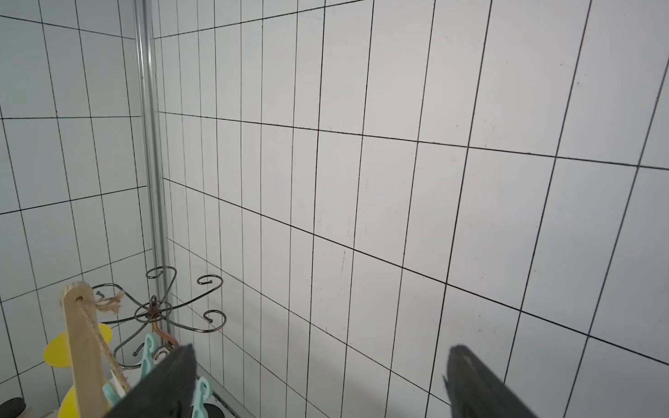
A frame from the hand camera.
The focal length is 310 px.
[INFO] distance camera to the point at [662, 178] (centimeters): 26.8
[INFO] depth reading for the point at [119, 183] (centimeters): 72.6
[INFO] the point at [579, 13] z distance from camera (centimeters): 27.1
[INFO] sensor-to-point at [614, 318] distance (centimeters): 31.0
